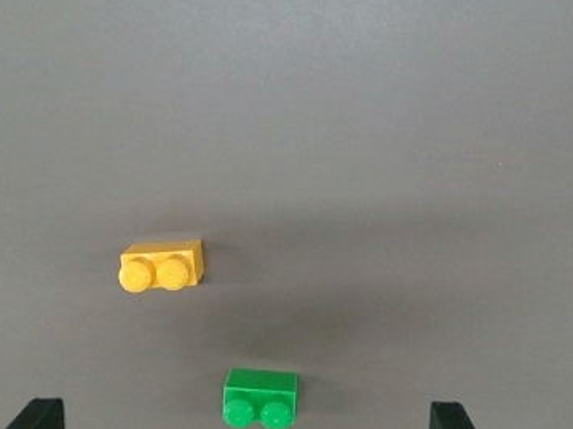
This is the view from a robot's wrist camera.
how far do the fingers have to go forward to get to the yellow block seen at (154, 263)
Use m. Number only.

0.355

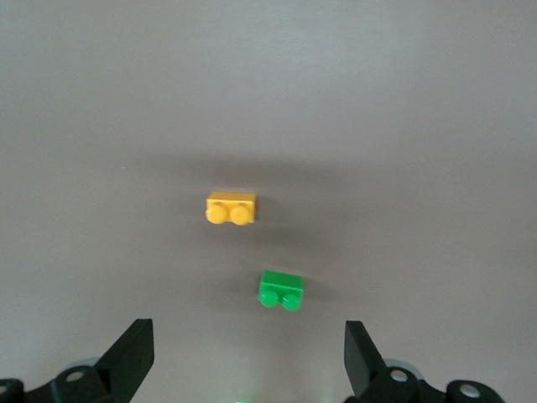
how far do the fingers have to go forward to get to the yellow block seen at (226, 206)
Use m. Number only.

0.284

